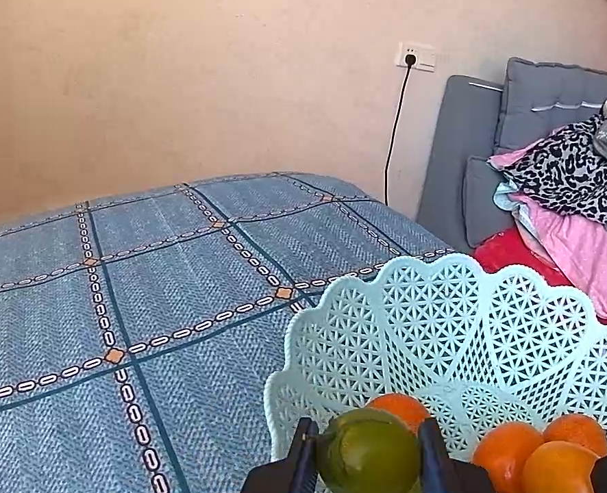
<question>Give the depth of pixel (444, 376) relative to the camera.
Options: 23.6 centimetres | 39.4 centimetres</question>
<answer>23.6 centimetres</answer>
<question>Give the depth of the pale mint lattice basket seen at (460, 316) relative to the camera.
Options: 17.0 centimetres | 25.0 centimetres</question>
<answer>25.0 centimetres</answer>
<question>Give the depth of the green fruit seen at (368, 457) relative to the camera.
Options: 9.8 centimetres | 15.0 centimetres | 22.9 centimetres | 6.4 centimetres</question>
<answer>9.8 centimetres</answer>
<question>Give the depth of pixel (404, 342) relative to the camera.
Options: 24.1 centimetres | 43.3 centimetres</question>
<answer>24.1 centimetres</answer>
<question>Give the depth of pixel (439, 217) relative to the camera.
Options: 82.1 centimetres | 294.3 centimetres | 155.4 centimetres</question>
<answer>155.4 centimetres</answer>
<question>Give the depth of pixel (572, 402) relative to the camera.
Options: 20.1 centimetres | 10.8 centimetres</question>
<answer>20.1 centimetres</answer>
